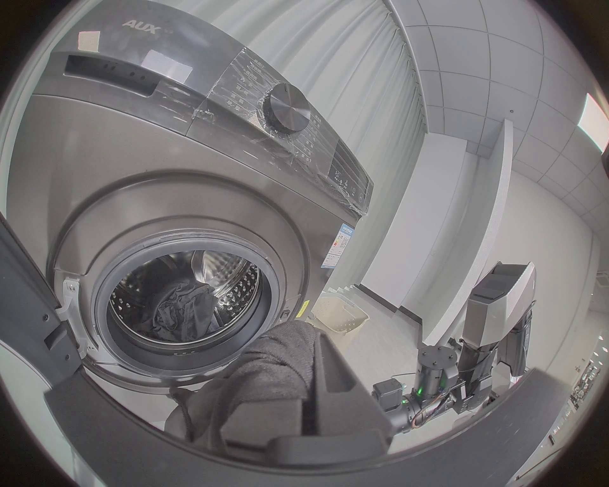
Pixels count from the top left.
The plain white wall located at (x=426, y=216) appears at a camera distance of 1.98 meters.
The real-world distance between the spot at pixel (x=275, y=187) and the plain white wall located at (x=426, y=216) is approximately 2.51 meters.
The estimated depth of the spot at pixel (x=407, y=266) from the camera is 2.10 meters.
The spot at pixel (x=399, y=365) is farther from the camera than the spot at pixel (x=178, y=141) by 0.89 meters.
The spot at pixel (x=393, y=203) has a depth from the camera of 2.00 meters.
